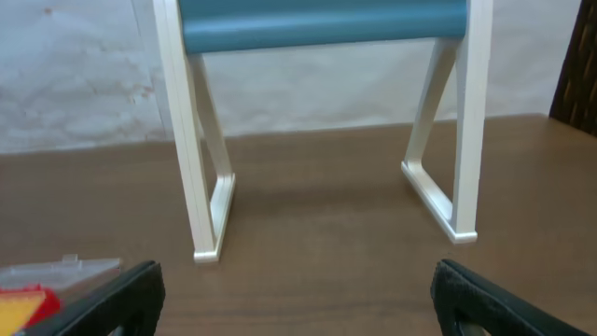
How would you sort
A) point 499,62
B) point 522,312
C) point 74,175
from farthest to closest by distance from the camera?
point 499,62 → point 74,175 → point 522,312

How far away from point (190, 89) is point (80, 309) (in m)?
0.25

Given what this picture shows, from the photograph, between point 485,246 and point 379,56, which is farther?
point 379,56

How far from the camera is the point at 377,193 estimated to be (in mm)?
429

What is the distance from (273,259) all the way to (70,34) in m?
0.54

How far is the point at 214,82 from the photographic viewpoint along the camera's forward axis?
58.3cm

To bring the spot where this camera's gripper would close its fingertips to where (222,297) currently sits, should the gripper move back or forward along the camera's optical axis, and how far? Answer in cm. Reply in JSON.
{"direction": "forward", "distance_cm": 19.7}

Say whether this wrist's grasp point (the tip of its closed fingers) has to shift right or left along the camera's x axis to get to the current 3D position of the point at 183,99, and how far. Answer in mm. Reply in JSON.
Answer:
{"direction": "left", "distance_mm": 106}

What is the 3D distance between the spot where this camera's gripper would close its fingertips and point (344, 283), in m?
0.22

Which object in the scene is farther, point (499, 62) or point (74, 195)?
point (499, 62)

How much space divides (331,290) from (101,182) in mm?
419

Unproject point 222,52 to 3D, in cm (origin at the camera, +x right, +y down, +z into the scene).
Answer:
(-6.9, -11.0, 28.5)

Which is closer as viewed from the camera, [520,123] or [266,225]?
[266,225]

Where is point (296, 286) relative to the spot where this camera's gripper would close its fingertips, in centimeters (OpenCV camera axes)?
(-0.1, 8.4, 20.4)

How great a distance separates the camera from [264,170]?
50.2 centimetres

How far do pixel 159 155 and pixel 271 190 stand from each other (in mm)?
258

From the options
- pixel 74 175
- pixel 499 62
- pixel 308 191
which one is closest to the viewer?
pixel 308 191

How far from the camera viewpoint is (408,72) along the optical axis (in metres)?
0.59

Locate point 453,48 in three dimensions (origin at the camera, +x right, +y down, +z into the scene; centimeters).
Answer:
(15.7, -12.2, 30.4)

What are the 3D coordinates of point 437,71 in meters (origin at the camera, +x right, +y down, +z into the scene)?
(0.155, -0.108, 0.333)

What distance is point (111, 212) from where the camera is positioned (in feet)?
1.40

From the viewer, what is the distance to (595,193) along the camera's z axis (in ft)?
1.30

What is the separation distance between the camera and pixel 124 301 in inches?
3.00

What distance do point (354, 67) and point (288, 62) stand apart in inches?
4.93

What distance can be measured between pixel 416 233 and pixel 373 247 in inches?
2.24

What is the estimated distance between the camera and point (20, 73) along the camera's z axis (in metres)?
0.55

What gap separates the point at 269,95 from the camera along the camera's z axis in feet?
1.97
